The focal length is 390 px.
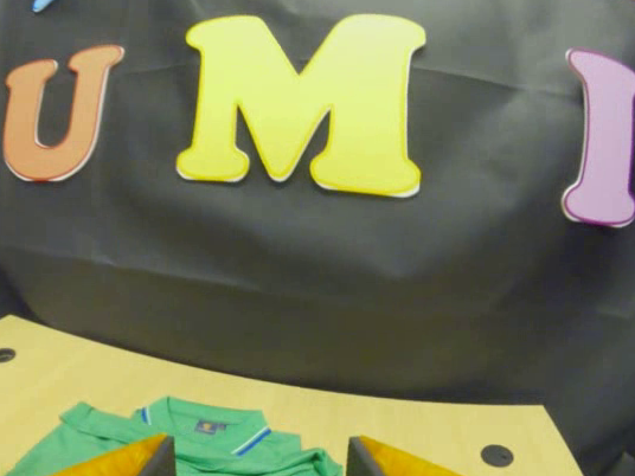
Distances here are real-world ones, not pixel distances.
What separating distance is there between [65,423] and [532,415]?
72.0 centimetres

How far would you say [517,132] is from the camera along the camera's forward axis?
469mm

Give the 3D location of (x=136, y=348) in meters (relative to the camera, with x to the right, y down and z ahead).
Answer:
(-0.324, 0.225, 0.608)

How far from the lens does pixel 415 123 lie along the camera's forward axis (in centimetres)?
49.3

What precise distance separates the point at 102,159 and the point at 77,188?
0.261 feet

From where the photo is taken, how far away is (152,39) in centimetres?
52.9

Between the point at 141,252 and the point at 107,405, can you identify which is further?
the point at 141,252

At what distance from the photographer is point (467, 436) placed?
45.6 cm

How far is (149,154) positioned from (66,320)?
0.413 meters

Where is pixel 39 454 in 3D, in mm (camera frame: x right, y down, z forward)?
(-333, 297, 300)

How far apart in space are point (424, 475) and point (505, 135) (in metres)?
0.507

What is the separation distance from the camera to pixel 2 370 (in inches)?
17.65

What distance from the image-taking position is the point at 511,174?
18.86 inches

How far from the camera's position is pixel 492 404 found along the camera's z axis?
1.804 ft

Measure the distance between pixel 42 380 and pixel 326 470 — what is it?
468 mm

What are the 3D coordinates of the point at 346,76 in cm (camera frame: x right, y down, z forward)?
(4.7, -25.9, 49.5)

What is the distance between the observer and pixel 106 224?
570 mm

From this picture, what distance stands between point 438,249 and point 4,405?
0.690 metres

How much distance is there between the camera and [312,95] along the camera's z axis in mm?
505

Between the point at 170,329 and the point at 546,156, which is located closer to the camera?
the point at 546,156

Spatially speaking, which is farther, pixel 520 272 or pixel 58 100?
pixel 58 100
